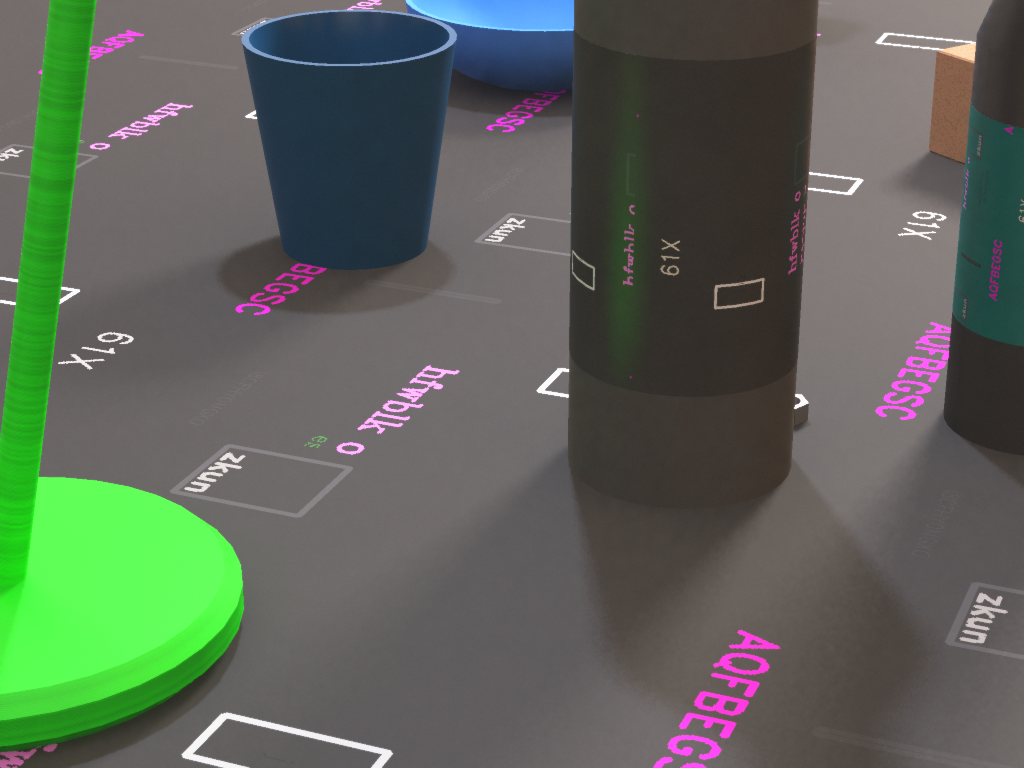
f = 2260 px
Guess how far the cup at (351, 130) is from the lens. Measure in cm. 89.8 centimetres.
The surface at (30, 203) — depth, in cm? 60.5 centimetres.
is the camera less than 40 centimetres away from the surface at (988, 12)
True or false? False.
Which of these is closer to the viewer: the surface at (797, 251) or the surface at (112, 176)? The surface at (797, 251).
